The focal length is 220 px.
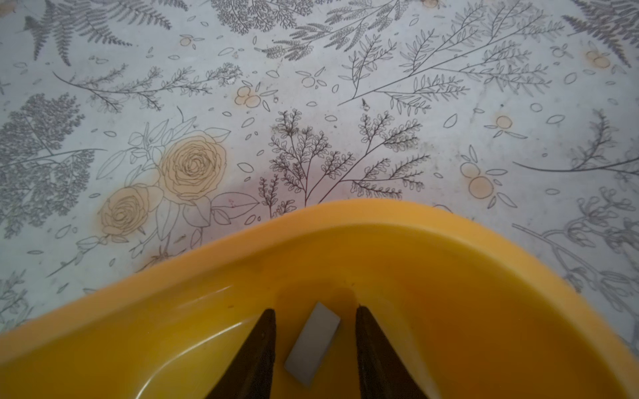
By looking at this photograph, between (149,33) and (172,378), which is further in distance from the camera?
(149,33)

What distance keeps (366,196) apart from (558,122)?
0.388ft

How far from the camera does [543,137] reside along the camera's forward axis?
0.408ft

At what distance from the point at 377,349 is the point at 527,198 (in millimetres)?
109

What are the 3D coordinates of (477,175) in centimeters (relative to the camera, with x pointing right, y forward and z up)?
(8.7, 12.0, 0.9)

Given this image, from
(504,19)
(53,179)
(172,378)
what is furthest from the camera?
(504,19)

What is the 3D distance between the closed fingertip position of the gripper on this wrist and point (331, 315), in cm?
0.8

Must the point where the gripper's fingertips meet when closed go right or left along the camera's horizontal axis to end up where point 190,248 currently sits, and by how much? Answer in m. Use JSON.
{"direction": "left", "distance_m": 0.063}

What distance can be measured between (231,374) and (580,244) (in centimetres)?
15.8

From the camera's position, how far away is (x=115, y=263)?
114 mm

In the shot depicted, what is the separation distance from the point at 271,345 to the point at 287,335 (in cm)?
1.2

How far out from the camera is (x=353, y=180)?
12.2 cm

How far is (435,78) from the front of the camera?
139 millimetres

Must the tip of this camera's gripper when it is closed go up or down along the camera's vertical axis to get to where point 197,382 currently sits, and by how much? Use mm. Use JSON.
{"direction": "down", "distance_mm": 23}

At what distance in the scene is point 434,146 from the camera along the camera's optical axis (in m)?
0.126

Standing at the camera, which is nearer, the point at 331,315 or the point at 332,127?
the point at 331,315

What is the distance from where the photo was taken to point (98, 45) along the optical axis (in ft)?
0.528

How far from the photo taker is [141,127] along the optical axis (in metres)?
0.138

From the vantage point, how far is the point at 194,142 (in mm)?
133

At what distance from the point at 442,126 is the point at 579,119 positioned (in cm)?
7.7

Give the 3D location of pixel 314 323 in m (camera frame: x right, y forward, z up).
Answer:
(0.000, 0.094, -0.051)

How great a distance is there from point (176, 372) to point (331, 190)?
10.1 centimetres

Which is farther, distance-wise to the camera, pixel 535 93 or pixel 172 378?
pixel 535 93

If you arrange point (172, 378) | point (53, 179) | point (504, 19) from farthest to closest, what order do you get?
point (504, 19) → point (53, 179) → point (172, 378)

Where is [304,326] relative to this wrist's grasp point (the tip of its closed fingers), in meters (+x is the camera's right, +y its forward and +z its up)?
(-0.004, 0.003, -0.004)

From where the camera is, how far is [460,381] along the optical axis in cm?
8.3

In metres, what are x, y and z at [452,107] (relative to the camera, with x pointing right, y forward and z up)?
(0.081, 0.133, 0.048)
